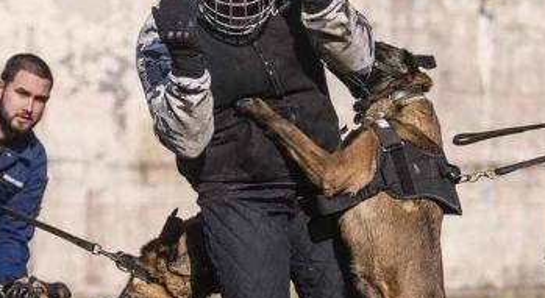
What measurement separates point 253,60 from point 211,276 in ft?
4.00

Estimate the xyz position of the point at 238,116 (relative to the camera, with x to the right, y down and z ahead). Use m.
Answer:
(-0.13, -0.12, 5.34)

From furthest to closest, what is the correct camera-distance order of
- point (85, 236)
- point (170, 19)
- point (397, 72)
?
point (85, 236) > point (397, 72) > point (170, 19)

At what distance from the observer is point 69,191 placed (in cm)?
2046

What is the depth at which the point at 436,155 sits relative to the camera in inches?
223

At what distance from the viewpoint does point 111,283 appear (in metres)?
20.3

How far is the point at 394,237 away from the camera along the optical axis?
5.40m

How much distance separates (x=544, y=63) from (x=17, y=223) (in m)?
14.7

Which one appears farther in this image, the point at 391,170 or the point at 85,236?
the point at 85,236

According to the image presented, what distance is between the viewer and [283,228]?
5441mm

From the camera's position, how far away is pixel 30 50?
798 inches

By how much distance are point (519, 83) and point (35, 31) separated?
7156 millimetres

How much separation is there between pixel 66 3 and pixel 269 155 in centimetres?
1580

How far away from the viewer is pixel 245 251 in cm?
527

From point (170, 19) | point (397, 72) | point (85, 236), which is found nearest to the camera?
point (170, 19)

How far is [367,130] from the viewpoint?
5509 mm

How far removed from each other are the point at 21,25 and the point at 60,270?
11.9 ft

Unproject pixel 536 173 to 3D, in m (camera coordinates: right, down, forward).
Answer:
(3.90, 0.37, 21.01)

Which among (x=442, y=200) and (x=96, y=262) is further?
(x=96, y=262)

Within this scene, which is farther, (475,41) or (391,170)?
(475,41)

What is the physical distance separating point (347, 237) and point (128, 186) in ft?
50.4

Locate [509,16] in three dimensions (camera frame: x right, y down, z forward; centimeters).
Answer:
(352, -197, 2117)

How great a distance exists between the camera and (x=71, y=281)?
20.5m
